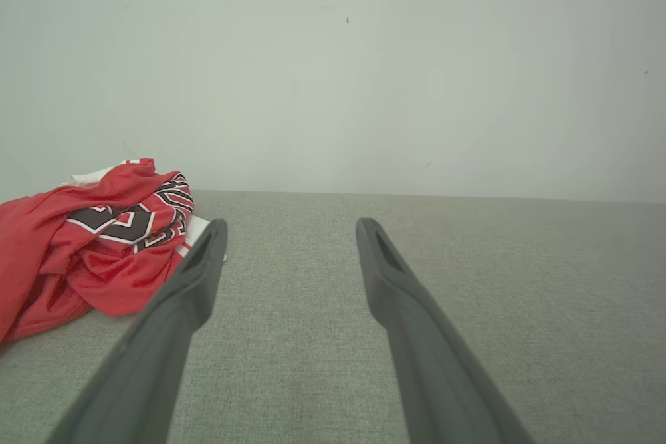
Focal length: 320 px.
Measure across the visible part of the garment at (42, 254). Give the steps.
True size ≈ 11.2 cm
Endpoints: (17, 199), (72, 320)
Size in pixels = sqrt((72 - 17)^2 + (320 - 199)^2) = 133 px
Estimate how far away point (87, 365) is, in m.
0.225
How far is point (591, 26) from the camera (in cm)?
52.4
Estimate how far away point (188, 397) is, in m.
0.206
